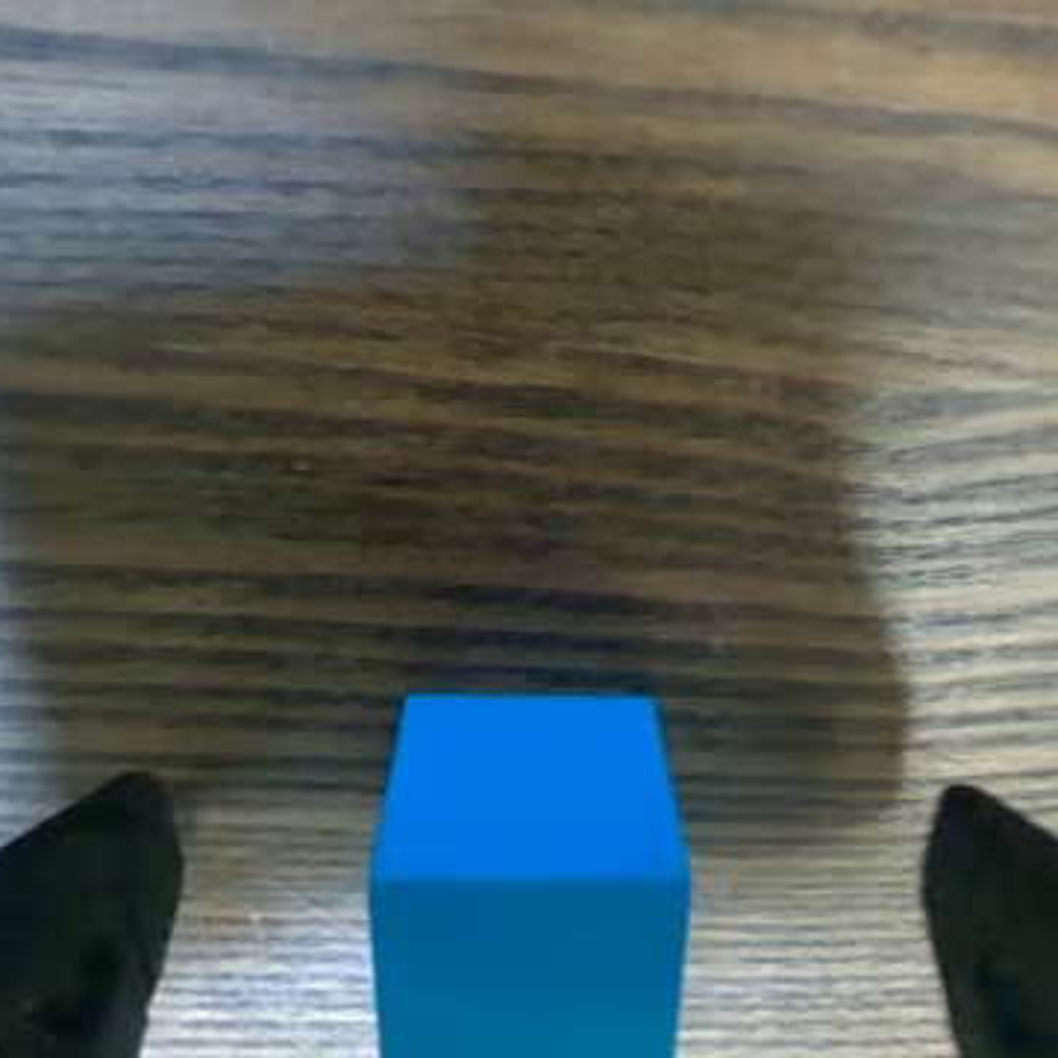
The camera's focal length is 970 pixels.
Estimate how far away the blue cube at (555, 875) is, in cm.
7.4
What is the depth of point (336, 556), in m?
0.092
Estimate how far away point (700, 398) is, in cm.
8.8
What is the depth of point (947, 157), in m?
0.082
